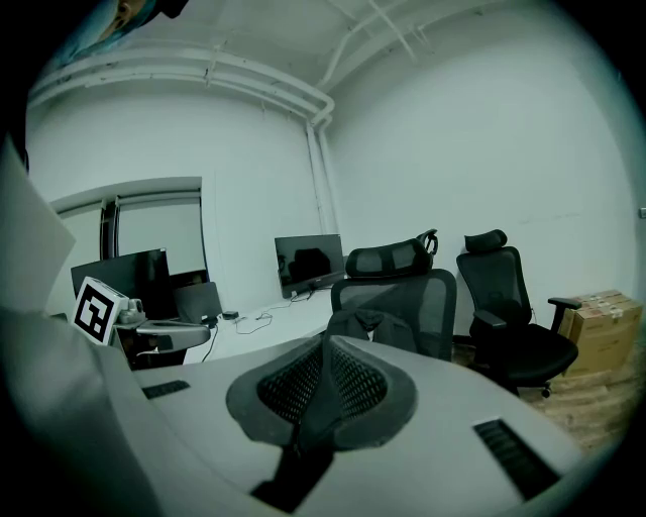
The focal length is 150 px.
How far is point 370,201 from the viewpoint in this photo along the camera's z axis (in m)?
1.659

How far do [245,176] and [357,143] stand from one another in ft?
4.771

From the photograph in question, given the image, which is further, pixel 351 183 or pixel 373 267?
pixel 351 183

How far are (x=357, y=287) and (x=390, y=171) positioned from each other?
146.2 centimetres

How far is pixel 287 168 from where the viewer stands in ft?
4.994

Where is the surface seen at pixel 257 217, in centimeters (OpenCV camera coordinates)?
(-59.1, -38.2, 126.5)

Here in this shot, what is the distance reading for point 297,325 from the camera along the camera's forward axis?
0.700 metres

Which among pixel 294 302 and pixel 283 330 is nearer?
pixel 283 330

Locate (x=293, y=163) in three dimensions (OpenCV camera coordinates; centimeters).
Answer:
(-36.5, -113.7, 158.5)

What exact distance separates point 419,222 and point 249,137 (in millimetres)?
1947

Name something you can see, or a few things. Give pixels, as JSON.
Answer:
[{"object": "dark strap", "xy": [300, 440]}]

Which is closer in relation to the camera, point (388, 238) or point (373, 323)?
point (373, 323)

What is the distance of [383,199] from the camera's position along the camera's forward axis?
5.138 feet

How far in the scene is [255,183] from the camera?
1.276 m

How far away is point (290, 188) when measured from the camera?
152.5 centimetres

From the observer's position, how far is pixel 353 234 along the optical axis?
182.5 cm

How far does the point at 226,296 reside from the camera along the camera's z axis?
3.368ft

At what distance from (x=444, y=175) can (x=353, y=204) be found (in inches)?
40.87
